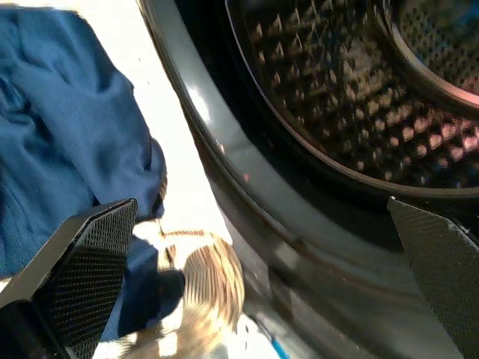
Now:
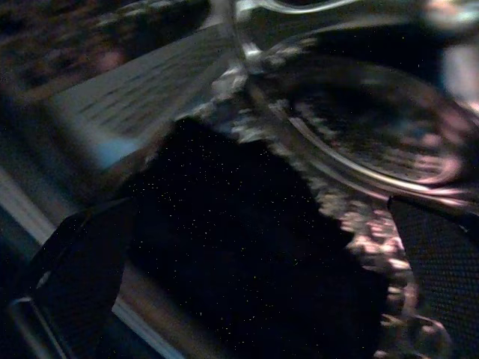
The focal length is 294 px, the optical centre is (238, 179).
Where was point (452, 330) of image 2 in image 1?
on the gripper
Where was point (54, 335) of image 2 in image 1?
on the gripper
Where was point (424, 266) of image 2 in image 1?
on the gripper
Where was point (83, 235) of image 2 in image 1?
on the gripper
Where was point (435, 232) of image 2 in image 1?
on the gripper
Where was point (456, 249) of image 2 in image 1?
on the gripper
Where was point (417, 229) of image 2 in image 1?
on the gripper
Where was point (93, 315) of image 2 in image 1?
on the gripper
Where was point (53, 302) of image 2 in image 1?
on the gripper
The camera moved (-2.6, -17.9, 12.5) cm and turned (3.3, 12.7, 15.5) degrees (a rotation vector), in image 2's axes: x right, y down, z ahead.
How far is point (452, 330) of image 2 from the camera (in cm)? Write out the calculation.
Match in image 1: it moves with the camera, so can't triangulate
Depth by eye ≈ 7.4 cm
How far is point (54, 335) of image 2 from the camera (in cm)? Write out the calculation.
Match in image 1: it moves with the camera, so can't triangulate
Depth by eye ≈ 6.0 cm
